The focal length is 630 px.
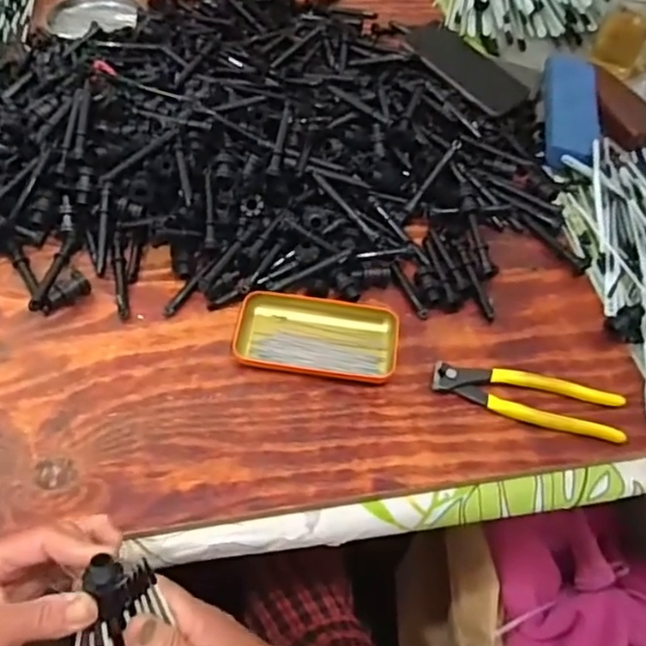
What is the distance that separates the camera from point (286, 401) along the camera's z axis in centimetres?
55.0

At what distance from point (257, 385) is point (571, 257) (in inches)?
14.07

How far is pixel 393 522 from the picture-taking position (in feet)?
1.708

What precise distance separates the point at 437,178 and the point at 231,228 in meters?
0.229

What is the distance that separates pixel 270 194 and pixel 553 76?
406 mm

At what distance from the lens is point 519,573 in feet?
2.616

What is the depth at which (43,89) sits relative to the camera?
678 mm

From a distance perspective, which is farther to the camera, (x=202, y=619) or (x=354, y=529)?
(x=354, y=529)

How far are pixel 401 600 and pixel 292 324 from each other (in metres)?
0.658

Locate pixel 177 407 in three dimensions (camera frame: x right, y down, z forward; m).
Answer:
(-0.125, 0.073, 0.542)

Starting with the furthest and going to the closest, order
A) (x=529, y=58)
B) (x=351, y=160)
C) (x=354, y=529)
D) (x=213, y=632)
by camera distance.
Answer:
(x=529, y=58)
(x=351, y=160)
(x=354, y=529)
(x=213, y=632)

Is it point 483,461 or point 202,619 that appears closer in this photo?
point 202,619

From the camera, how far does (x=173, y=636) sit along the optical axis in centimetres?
39.1

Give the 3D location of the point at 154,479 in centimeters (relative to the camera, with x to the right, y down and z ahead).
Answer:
(-13.4, 12.5, 50.3)

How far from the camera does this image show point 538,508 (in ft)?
1.772

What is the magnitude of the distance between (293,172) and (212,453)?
0.297 meters

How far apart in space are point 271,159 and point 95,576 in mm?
430

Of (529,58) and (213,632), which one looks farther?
(529,58)

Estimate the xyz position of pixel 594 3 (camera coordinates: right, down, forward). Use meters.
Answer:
(0.402, -0.473, 0.936)

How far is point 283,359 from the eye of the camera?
577mm

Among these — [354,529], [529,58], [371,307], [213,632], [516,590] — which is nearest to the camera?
[213,632]

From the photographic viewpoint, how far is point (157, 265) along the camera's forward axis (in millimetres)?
628

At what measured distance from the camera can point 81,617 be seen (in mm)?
367
